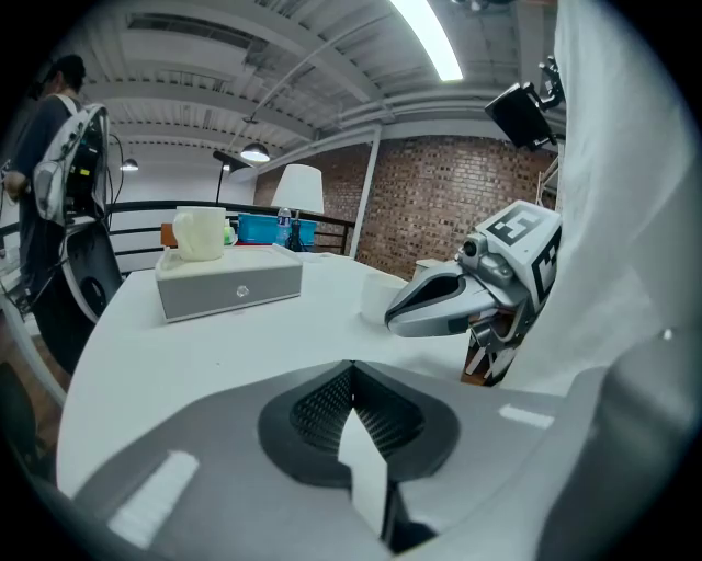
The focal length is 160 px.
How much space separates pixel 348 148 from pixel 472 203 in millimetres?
2318

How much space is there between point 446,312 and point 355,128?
334.9 cm

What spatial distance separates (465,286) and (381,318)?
16.7 centimetres

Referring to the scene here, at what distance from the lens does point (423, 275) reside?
184 mm

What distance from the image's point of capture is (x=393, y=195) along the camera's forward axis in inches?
85.13

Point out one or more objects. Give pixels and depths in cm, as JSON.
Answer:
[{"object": "box", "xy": [228, 285], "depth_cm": 22.2}, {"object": "mug", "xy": [200, 233], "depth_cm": 20.4}]

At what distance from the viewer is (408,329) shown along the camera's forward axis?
14.4cm

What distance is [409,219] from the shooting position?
2069mm

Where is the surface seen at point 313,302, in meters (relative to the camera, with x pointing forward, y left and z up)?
(0.325, 0.076, -0.046)

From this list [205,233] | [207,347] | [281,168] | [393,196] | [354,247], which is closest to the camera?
[207,347]

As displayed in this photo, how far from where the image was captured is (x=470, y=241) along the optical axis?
0.486ft

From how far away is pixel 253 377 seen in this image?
0.472ft

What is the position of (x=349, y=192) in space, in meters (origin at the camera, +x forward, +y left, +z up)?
(2.661, 0.028, 1.525)

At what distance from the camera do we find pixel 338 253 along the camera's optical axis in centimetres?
283.5

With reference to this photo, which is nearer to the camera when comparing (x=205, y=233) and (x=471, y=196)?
(x=205, y=233)

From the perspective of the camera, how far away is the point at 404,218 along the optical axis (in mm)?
2118

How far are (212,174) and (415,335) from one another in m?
6.272

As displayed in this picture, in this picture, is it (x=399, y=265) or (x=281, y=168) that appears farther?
(x=281, y=168)
